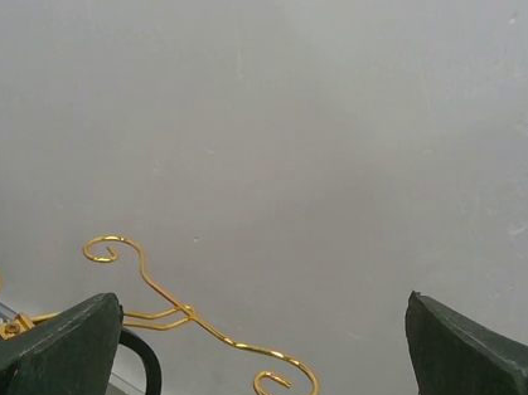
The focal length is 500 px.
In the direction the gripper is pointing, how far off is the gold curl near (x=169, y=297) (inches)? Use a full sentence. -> The along-axis distance from the fingertips to the gold curl near (x=169, y=297) works out to 9.4 inches.
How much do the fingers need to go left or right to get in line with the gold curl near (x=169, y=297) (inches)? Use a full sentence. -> To line the gripper up with the gold curl near (x=169, y=297), it needs to move 4.4 inches to the left.
